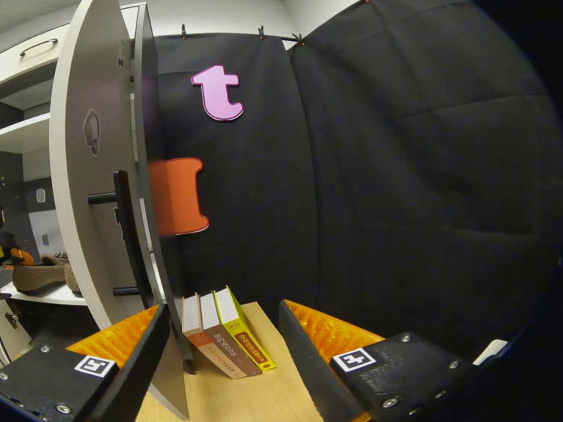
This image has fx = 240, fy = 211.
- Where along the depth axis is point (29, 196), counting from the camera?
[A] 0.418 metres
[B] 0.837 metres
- A
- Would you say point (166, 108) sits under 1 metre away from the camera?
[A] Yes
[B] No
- A
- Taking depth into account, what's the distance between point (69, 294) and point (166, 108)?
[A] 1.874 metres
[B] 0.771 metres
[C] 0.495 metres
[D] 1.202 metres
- B
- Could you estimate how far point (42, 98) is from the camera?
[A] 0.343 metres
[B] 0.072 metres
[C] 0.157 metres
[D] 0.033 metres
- A
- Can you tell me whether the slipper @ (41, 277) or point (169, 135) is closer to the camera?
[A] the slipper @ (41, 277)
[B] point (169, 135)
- A
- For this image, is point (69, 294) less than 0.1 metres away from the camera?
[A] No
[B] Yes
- A
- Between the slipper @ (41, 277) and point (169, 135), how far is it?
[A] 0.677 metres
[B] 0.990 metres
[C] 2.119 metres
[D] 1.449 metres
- A
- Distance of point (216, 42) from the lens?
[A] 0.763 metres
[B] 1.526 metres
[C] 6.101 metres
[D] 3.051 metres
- A
